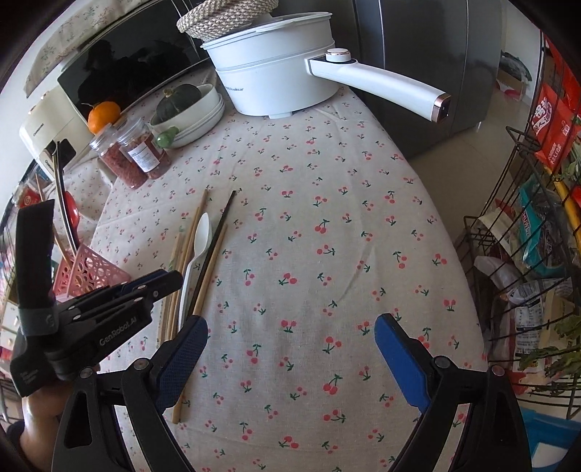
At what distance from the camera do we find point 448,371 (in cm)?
6.1

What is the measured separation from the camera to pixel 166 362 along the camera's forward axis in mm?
70

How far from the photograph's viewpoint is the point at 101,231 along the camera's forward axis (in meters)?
0.334

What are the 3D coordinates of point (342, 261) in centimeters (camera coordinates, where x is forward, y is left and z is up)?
(20.9, -4.8, -0.5)

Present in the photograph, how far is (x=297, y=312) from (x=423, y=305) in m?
0.114

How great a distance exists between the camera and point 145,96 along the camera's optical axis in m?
0.377

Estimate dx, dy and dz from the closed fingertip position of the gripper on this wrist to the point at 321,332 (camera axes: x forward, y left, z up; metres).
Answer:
(0.055, -0.024, -0.029)

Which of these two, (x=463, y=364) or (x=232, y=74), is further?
(x=232, y=74)

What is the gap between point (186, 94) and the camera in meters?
0.311

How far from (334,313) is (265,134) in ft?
0.973

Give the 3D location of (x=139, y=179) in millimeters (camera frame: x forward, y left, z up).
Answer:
(348, 302, 150)

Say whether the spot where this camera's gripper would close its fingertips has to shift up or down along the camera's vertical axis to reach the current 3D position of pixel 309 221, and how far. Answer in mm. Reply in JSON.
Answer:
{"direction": "up", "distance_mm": 73}

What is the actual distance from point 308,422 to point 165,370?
139 millimetres

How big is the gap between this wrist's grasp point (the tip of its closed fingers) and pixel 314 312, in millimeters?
68

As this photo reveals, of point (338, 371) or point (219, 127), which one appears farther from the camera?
point (219, 127)

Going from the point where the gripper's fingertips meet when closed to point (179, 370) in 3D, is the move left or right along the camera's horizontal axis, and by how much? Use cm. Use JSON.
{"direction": "left", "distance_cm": 4.9}

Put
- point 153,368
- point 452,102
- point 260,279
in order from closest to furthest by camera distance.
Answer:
point 153,368 < point 260,279 < point 452,102

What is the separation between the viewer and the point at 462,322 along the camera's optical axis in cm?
15.2

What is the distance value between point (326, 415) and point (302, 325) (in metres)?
0.083

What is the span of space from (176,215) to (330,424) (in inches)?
12.48

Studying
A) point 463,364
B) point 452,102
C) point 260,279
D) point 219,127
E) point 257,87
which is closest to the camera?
point 463,364

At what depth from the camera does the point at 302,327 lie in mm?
190

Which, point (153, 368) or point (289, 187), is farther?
point (289, 187)

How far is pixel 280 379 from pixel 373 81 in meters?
0.330

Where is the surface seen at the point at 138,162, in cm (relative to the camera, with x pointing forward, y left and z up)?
(30.5, 27.5, 16.7)

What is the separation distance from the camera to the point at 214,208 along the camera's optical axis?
28.0 centimetres

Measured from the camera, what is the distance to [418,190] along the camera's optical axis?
0.224 metres
